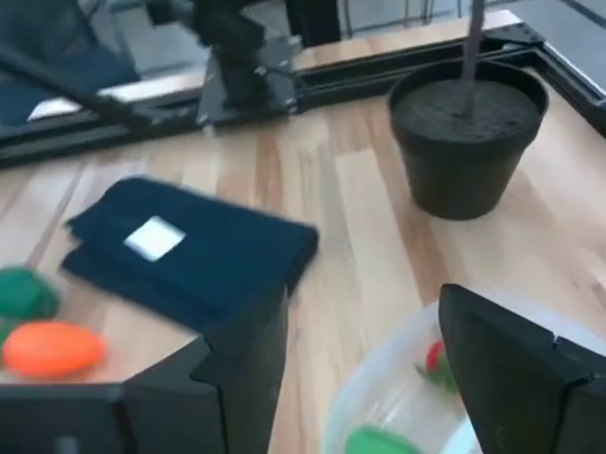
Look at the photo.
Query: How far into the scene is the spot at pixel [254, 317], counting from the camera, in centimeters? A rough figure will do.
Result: It's 8cm away.
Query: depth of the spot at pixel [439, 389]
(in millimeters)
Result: Approximately 257mm.
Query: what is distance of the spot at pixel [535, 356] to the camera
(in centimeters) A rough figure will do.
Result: 6cm from the camera.
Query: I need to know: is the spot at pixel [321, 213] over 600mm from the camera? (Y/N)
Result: N
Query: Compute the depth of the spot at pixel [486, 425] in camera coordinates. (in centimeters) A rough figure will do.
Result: Its depth is about 8cm.
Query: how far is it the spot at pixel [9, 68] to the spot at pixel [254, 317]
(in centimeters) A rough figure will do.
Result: Around 53cm.
